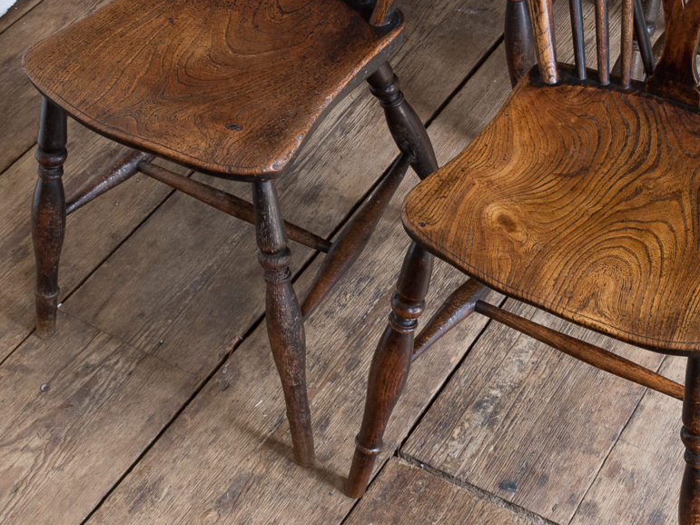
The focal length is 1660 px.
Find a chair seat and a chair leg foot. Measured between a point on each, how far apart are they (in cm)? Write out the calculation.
Chair seat: at (610, 212), depth ~ 168.1 cm
Chair leg foot: at (284, 319), depth ~ 181.7 cm
Offset in the image plane ~ 36.8 cm
Depth offset = 181.7 - 168.1 = 13.6 cm
Straight-line distance = sqrt(offset in the image plane**2 + depth offset**2) = sqrt(36.8**2 + 13.6**2) = 39.2 cm
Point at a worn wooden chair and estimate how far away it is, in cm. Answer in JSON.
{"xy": [686, 130], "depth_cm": 177.4}
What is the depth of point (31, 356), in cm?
204.2
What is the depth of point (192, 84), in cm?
183.0
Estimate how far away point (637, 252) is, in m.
1.635
